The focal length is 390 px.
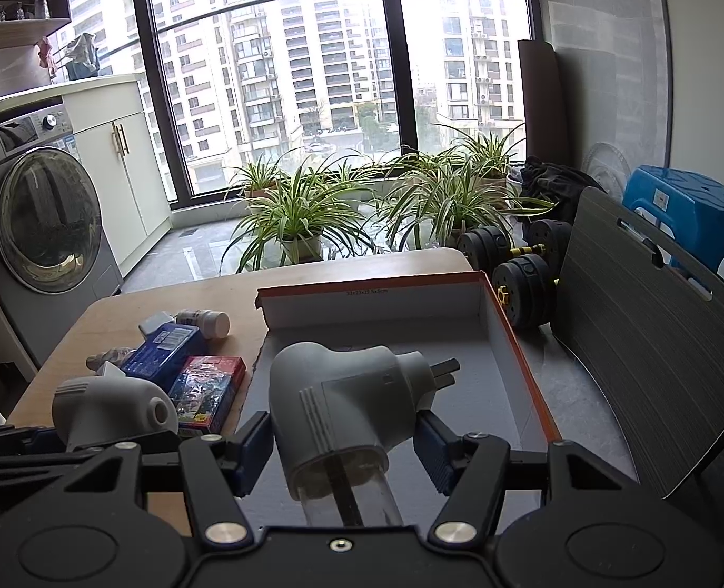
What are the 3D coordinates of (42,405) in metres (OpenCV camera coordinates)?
(-0.378, 0.124, 0.337)

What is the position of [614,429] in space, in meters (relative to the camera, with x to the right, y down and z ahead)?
(0.524, 0.264, 0.650)

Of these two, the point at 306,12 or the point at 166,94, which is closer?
the point at 306,12

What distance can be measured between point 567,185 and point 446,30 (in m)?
1.007

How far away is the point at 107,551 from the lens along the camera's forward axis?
0.041m

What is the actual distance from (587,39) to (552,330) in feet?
4.033

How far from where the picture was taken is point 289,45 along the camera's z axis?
1.595 meters

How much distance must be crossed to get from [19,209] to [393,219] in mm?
1178

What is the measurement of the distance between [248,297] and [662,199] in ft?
2.403

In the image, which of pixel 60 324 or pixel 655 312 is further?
pixel 60 324

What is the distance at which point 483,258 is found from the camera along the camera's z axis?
1.040m

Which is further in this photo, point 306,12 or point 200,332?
point 306,12

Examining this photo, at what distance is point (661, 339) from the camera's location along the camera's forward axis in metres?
0.540

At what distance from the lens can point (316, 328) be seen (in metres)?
0.399

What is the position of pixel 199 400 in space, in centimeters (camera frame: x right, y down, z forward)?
(-13.7, 8.9, 30.5)

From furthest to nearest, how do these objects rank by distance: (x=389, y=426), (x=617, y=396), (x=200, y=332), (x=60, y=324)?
(x=60, y=324)
(x=617, y=396)
(x=200, y=332)
(x=389, y=426)

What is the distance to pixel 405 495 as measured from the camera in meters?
0.234

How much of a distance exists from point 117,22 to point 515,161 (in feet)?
7.149

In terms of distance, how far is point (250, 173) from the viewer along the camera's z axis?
1627 mm

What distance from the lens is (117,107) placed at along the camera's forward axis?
1.393 m

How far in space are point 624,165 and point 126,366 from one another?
1.540 m

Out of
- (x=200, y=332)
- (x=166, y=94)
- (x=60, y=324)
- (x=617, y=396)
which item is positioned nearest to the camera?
(x=200, y=332)

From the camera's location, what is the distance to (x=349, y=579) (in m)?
0.044
